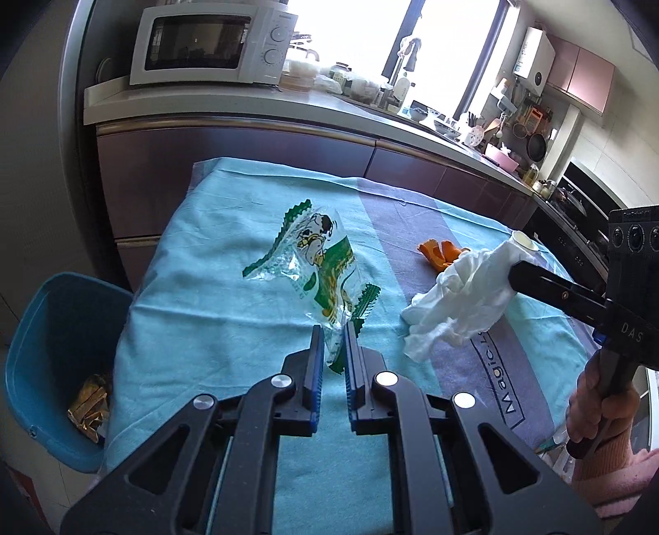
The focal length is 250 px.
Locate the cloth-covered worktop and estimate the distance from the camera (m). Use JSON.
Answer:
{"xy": [231, 312], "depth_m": 0.176}

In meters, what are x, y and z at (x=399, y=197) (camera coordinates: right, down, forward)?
(0.117, -0.120, 0.417)

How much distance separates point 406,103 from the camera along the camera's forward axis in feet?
3.605

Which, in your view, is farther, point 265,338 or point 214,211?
point 214,211

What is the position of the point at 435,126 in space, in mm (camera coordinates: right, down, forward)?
(575, -769, 1160)

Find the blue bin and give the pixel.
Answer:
[37, 341]

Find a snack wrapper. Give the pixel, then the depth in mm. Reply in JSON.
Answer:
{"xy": [317, 263], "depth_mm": 106}

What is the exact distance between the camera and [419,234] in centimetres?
35.6

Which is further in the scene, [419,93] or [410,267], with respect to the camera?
[419,93]

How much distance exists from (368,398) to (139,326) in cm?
16.3

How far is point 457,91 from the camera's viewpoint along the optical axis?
129.3 cm

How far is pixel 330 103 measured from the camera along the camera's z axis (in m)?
0.618

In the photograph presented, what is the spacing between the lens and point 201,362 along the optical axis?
0.141m

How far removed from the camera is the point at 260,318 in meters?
0.181

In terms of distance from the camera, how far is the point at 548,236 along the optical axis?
1.199m

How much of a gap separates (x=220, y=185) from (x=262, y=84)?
1.910 feet

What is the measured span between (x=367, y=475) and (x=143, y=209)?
67.5 cm

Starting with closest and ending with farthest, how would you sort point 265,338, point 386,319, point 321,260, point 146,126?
point 321,260 → point 265,338 → point 386,319 → point 146,126

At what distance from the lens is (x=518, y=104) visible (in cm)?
125.8

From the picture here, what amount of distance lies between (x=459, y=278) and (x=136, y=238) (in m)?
0.728
